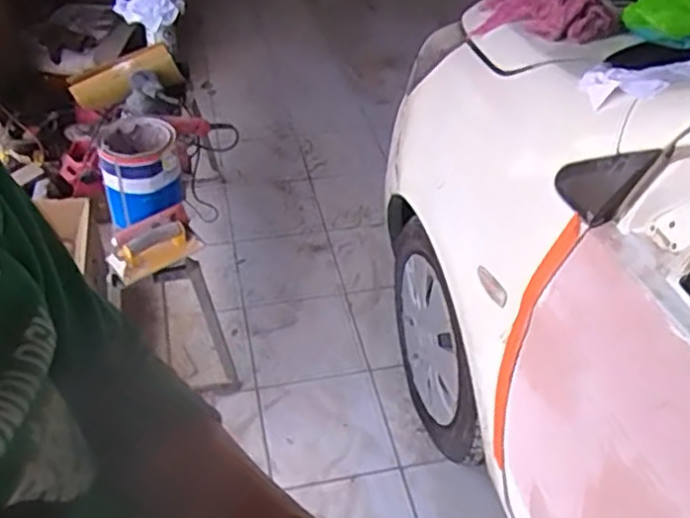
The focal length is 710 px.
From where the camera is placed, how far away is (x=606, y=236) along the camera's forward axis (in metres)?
0.895

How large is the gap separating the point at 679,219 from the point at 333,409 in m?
1.195

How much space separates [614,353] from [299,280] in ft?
4.844

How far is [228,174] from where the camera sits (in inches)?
103.99

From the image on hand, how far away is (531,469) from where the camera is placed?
1088 mm

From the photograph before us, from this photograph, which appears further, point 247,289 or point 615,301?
point 247,289

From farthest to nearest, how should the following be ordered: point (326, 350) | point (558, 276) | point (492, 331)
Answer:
point (326, 350)
point (492, 331)
point (558, 276)

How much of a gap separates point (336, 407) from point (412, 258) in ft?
1.510

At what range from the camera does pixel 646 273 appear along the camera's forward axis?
819 mm

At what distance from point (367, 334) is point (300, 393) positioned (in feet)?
0.861

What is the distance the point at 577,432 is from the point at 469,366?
1.403 feet

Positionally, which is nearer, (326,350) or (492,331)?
(492,331)

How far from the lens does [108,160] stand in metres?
1.513

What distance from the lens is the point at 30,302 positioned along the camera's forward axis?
30.0 centimetres

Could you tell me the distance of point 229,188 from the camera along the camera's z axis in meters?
2.609

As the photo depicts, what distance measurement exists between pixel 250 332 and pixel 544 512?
1.178 m

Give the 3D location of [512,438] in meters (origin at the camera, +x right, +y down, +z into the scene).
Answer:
(0.271, 0.290, 1.148)

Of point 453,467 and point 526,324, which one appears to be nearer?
point 526,324

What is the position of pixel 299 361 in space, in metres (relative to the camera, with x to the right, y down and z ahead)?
(-0.130, 0.289, 2.004)

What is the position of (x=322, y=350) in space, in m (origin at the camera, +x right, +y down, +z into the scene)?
(-0.063, 0.260, 2.015)

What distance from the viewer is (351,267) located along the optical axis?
227.1cm

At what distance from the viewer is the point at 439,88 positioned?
149.0 cm

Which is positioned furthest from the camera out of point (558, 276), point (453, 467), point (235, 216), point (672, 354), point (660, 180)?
point (235, 216)
